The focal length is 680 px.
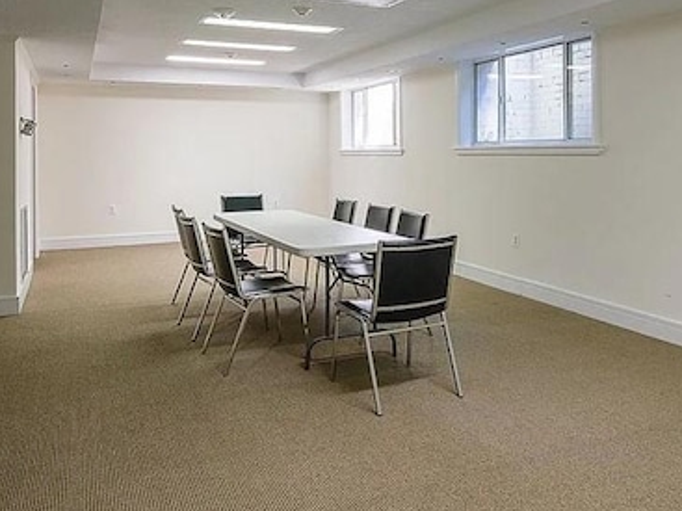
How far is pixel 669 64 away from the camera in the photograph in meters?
4.44

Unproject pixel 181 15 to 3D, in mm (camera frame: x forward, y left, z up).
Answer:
(5552, 1290, 1950)

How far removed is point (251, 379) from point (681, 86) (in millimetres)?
3310

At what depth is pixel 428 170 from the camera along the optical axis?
759 centimetres

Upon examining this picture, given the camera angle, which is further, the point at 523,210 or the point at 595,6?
the point at 523,210

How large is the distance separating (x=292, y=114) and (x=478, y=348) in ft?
21.8

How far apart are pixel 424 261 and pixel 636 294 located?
221cm

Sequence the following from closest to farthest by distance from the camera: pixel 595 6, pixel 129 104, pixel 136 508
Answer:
pixel 136 508 → pixel 595 6 → pixel 129 104

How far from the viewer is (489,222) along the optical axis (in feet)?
21.4

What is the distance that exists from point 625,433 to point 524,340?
1.55 metres

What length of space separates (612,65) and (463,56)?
1761mm

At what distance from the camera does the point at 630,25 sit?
476 centimetres

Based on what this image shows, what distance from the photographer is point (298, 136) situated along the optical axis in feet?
33.8

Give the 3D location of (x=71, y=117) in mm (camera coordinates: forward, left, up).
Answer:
(9179, 3552, 1829)

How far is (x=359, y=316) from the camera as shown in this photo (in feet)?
11.9

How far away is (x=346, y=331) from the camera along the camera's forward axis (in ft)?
16.0

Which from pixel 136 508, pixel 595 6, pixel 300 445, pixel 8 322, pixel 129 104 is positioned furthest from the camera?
pixel 129 104

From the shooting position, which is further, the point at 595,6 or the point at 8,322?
the point at 8,322

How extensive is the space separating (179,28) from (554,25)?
328 cm

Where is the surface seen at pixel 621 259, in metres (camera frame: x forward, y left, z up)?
(4.94, -2.07, -0.03)

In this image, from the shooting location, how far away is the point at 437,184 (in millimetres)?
7423

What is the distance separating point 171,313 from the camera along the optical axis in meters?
5.53

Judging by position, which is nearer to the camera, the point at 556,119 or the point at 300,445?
the point at 300,445
